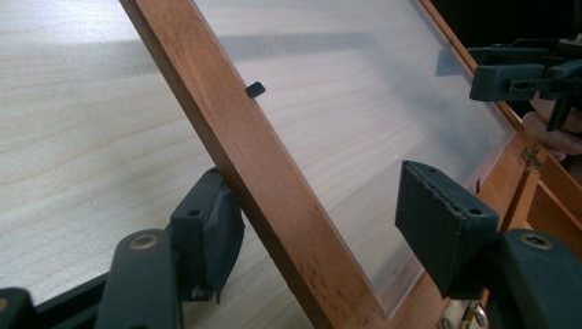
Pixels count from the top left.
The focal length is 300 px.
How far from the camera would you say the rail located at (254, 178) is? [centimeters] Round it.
8 cm

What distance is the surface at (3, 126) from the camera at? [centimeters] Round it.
11 cm

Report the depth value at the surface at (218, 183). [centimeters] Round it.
8 cm

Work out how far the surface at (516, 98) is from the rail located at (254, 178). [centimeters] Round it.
21 cm

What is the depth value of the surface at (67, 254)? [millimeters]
98 mm

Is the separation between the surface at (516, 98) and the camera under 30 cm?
yes

